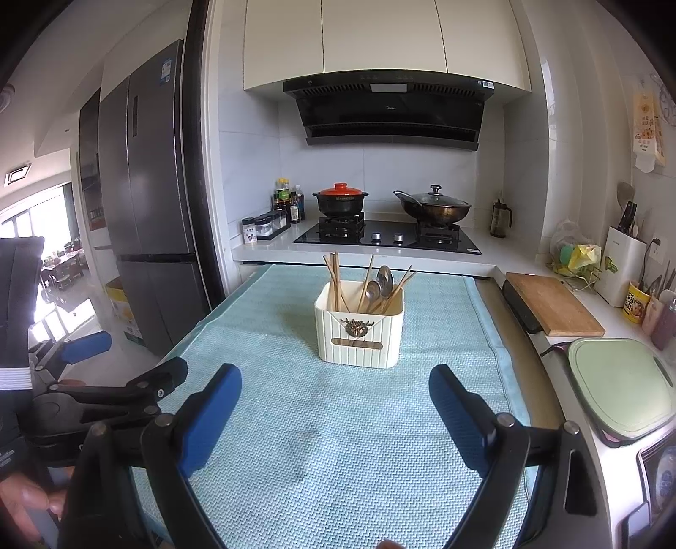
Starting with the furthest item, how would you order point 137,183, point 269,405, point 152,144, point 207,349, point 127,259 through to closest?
point 127,259
point 137,183
point 152,144
point 207,349
point 269,405

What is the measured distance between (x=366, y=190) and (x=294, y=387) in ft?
3.861

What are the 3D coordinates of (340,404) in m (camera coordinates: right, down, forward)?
(0.011, 0.192, 0.417)

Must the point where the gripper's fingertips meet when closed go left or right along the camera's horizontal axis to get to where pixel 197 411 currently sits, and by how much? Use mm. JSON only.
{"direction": "left", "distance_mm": 54}

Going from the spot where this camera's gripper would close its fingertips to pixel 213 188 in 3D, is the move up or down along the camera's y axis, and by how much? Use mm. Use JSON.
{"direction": "up", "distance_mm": 431}

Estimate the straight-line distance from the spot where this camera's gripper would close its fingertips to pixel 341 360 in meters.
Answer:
0.391

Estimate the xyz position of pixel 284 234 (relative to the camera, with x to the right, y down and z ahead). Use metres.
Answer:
(-0.233, -0.270, 1.181)

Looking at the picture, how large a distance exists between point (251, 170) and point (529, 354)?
1.279 metres

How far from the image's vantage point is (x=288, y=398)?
0.438 meters

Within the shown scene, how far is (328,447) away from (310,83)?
1207 mm

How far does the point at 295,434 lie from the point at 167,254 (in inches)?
43.73

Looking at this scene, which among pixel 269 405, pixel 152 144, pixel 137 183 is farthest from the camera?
pixel 137 183

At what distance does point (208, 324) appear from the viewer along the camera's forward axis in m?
0.637

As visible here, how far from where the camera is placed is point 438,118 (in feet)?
3.098

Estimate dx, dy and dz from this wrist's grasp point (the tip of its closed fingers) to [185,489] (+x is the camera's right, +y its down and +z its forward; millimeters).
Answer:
(-44, 20, -80)

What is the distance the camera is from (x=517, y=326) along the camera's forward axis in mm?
571

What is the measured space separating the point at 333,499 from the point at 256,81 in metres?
1.394

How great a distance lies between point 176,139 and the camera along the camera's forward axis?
786 millimetres

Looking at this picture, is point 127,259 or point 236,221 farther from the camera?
point 127,259

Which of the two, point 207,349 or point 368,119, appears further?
point 368,119

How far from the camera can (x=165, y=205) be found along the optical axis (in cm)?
94.8

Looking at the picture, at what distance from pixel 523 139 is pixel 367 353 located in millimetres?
1180

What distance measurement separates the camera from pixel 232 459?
1.038 ft

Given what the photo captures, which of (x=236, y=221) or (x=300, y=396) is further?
(x=236, y=221)

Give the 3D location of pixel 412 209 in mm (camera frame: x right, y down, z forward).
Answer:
(321, -343, 1001)

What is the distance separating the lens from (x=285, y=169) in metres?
1.382

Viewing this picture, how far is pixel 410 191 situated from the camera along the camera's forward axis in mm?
1289
